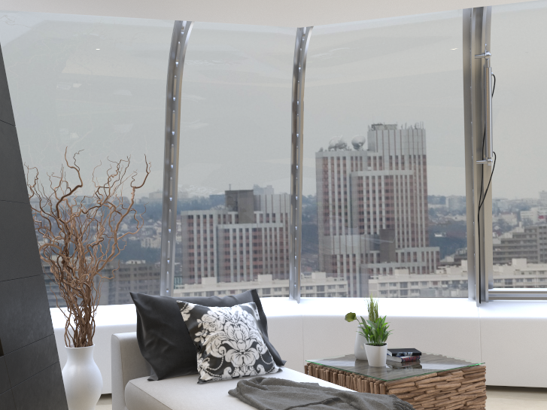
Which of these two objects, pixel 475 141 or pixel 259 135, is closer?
pixel 475 141

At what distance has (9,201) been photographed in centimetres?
364

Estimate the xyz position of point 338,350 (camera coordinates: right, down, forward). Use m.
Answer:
(0.59, 1.32, 6.08)

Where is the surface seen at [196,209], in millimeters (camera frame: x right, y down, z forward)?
(-722, 42, 6181)

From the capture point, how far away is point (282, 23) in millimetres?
4852

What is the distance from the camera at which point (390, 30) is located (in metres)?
5.73

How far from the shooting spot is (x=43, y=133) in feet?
18.3

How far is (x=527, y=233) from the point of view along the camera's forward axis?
607 cm

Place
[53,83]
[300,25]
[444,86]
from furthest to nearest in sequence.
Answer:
[444,86], [53,83], [300,25]

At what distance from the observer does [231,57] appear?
586cm

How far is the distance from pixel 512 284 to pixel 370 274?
1.27 m

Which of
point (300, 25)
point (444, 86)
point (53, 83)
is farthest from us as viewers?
point (444, 86)

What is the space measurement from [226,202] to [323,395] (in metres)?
2.94

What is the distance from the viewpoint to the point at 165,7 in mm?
4422

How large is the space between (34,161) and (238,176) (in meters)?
1.83

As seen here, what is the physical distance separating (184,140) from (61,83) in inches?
45.9

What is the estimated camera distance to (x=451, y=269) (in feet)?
20.7

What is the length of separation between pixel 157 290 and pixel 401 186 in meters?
2.47

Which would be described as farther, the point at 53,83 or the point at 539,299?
the point at 539,299

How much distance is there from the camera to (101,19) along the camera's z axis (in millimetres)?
5294

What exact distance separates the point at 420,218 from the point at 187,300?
259cm

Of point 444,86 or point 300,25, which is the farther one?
point 444,86

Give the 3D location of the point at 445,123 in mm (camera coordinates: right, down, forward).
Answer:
(1511, -717, 5990)
